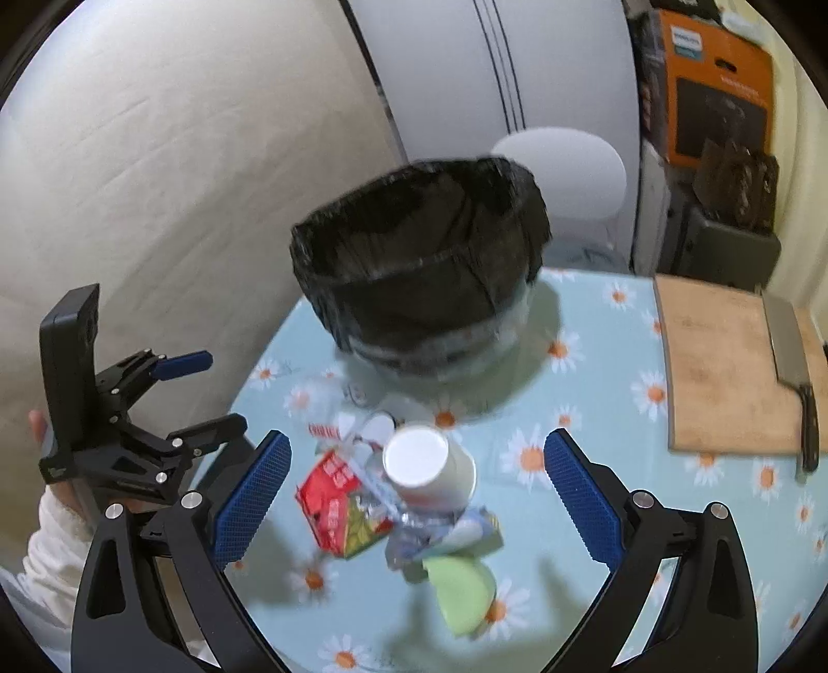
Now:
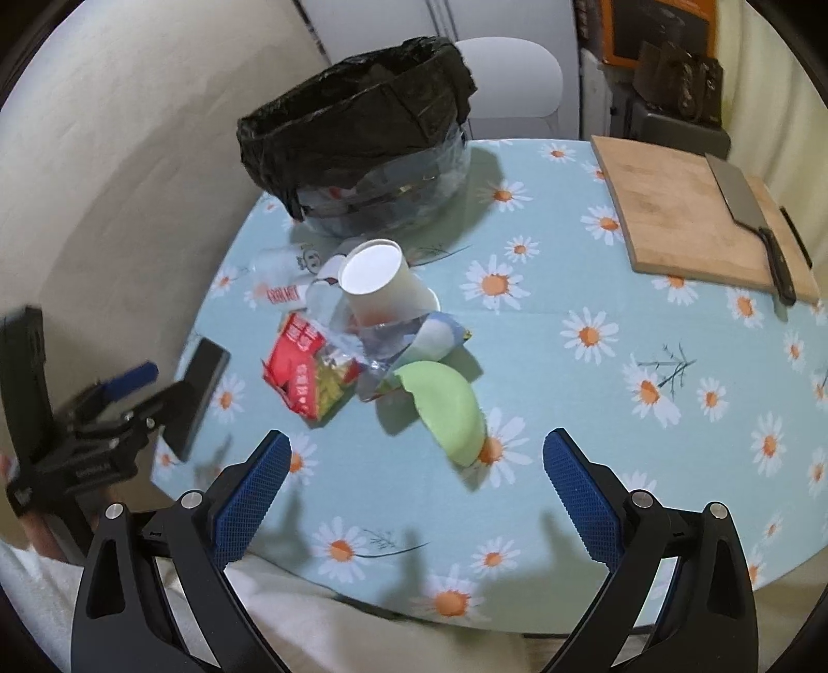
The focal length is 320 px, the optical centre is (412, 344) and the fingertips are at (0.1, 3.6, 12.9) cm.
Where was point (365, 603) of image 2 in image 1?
out of view
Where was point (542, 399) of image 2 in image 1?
[550, 576]
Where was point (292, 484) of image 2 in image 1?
[309, 599]
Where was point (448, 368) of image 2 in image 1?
[471, 566]
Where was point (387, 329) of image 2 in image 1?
[423, 512]
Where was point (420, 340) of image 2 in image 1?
[451, 537]
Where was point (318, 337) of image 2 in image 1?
[353, 478]
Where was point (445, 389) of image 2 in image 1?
[464, 587]
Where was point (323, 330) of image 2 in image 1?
[360, 472]
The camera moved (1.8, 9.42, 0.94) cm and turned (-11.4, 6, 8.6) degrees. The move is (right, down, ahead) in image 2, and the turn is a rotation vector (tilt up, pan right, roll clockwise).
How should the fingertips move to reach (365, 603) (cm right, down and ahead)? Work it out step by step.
Match in image 1: out of view, so can't triangulate
Depth ≈ 20.5 cm
Right of the camera ≈ -4.1 cm
Down from the camera ≈ 22.3 cm
From the fingertips = (right, down, depth) - fingertips = (-4.1, 22.3, 20.5) - (0.1, 3.6, 12.9) = (-4.2, 18.7, 7.6) cm
If I closed now, would that point be between the fingertips? no
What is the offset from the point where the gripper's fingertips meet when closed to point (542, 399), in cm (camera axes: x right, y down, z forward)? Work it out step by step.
Match in image 1: (550, 576)
Lens distortion: too large to triangulate
Depth ≈ 24.3 cm
Right of the camera ≈ 10.6 cm
Down from the camera ≈ 4.5 cm
From the fingertips = (right, down, depth) - fingertips = (10.6, 4.5, 24.3) - (0.1, 3.6, 12.9) = (10.5, 0.9, 11.4) cm
If I closed now, would that point be between the fingertips? no
